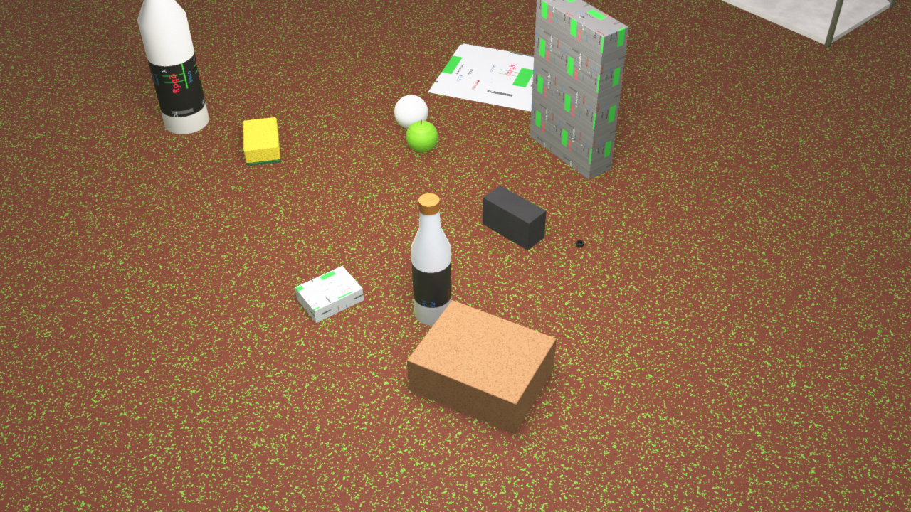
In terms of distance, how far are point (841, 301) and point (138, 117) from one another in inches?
54.06

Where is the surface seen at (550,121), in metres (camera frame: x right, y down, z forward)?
(0.179, -0.254, 1.801)

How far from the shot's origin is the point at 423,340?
1393 mm

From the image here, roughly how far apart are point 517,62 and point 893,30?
866mm

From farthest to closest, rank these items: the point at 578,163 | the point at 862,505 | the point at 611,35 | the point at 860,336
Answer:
the point at 578,163, the point at 611,35, the point at 860,336, the point at 862,505

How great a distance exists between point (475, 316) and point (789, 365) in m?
0.478

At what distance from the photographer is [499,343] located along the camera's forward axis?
1.387m

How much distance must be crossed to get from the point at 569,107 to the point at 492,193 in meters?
0.228

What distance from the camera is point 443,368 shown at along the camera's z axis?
4.444 ft

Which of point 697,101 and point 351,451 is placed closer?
point 351,451

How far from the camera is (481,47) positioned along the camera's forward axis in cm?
213.3

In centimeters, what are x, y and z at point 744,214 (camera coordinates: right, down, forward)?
(51.2, -7.4, 170.0)

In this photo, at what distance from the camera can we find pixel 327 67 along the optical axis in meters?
2.078

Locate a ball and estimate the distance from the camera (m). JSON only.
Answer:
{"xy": [410, 110], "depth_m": 1.855}

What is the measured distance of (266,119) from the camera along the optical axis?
1.866 meters

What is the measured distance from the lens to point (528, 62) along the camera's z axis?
208.4 cm

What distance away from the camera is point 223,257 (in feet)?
5.349

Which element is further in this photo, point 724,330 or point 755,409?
point 724,330
